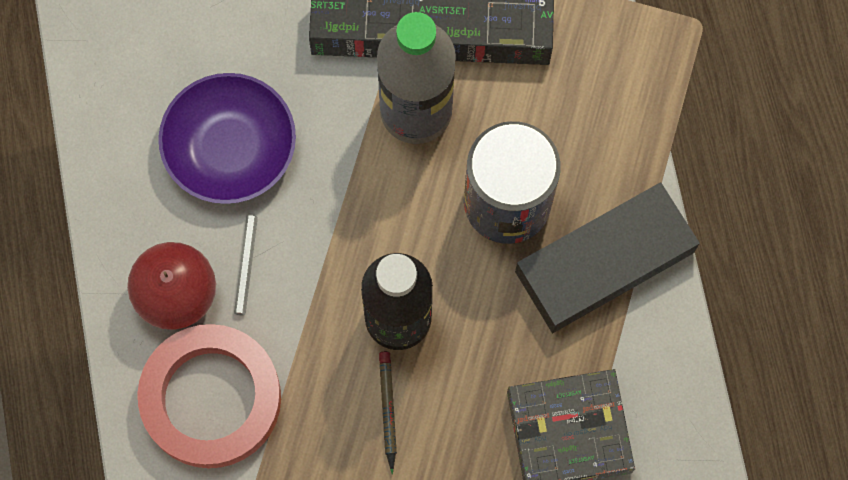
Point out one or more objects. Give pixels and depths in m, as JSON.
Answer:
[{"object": "bottle", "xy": [416, 79], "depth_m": 1.427}]

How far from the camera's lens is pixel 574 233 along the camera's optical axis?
1509 mm

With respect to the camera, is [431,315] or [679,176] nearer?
[431,315]

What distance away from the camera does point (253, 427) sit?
147.5 centimetres

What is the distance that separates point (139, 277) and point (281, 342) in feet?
0.433

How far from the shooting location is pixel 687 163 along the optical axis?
254.3 cm

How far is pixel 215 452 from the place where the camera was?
4.823 feet

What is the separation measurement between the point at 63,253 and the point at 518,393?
117.8cm

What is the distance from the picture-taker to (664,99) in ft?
5.164

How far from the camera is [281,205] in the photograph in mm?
1550

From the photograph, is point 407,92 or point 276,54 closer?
point 407,92

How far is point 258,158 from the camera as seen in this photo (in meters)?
1.556

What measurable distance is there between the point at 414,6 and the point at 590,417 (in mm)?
376

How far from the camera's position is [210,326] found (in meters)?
1.496

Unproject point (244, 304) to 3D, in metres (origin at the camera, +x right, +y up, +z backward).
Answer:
(-0.149, -0.053, -1.520)

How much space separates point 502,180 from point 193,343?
0.286 meters

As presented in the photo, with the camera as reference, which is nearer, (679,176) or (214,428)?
(214,428)

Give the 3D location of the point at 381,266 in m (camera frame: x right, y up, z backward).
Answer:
(-0.032, -0.020, -1.376)
